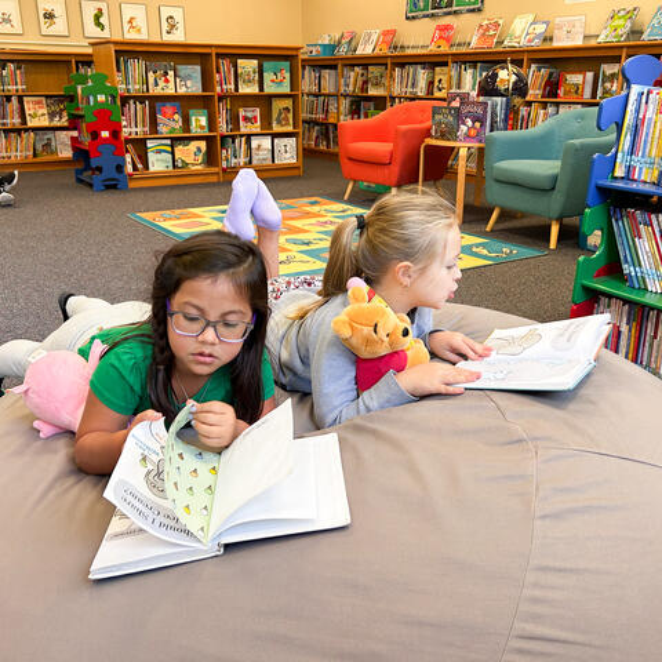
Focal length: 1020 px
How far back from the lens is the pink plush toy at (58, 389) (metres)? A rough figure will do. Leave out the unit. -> 1.7
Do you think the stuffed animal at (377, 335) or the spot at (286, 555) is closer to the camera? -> spot at (286, 555)
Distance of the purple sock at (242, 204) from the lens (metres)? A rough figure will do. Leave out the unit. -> 2.3
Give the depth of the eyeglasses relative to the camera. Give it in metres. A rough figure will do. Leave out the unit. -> 1.6
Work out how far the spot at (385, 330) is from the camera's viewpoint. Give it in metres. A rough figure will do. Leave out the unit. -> 1.7
